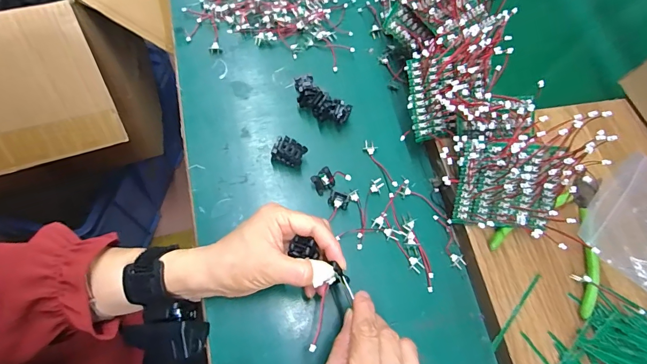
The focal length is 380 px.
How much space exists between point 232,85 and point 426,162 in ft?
0.78

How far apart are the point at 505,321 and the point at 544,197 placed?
0.388 ft

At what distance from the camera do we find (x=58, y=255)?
0.31 metres

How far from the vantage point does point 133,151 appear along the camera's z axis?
0.70 m

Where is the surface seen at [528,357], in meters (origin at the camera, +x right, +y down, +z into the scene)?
(0.179, 0.154, 0.330)

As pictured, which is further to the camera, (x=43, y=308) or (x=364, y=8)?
(x=364, y=8)

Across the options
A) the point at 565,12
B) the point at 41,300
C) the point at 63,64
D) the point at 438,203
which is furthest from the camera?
the point at 565,12

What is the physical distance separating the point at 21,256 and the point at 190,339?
0.15 meters

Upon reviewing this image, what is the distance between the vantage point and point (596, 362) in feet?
1.07

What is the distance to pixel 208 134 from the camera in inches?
16.01

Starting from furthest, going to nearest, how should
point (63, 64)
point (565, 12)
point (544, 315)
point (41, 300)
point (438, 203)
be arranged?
point (565, 12)
point (63, 64)
point (438, 203)
point (544, 315)
point (41, 300)

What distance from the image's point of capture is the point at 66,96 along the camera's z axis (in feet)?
1.49

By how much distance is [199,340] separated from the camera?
320 millimetres

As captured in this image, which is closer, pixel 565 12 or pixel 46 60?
pixel 46 60

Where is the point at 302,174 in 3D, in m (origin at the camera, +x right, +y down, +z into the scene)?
(-0.022, -0.008, 0.403)

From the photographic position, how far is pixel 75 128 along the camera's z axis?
0.47 meters

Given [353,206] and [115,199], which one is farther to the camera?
[115,199]

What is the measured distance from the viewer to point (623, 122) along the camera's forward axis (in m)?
0.44

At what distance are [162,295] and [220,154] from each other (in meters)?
0.15

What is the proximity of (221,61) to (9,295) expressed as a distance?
0.978 feet

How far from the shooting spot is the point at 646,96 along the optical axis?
1.429ft

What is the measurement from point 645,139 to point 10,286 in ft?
2.09

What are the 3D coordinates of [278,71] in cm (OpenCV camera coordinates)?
(-5.3, -13.0, 44.5)
